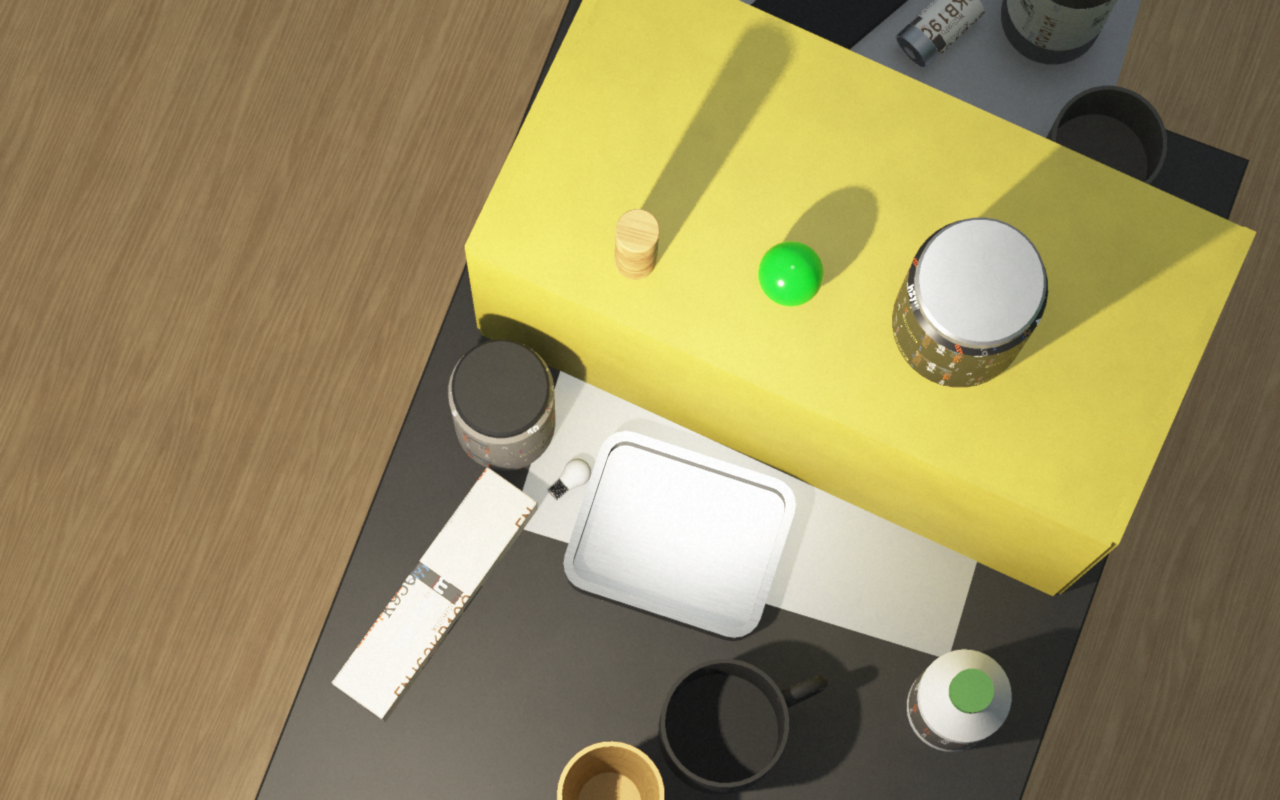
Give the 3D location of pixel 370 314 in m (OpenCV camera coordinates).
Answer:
(-0.258, -0.082, 3.417)

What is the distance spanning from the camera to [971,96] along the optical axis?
264.4 cm

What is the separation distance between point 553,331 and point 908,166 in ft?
0.936

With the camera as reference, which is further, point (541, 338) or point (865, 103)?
point (541, 338)

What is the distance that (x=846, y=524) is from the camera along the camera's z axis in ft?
8.495

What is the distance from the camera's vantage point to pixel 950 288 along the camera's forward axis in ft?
7.170

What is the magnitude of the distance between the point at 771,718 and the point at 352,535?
90.4 centimetres

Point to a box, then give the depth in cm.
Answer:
(435, 594), 253.7 cm

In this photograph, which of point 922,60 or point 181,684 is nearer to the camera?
point 922,60

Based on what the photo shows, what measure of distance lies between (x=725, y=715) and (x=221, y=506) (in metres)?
0.951

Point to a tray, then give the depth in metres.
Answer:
[679,536], 2.583 metres

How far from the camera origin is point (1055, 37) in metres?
2.577

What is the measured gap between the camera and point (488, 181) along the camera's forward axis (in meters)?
3.441

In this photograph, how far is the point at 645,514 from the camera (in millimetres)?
2585

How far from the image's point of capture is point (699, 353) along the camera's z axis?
2.319m

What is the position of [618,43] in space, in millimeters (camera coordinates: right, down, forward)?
(-14, -235, 2353)

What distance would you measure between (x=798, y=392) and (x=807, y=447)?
141 millimetres

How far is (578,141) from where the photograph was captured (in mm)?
2341

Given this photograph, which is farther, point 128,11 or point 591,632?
point 128,11
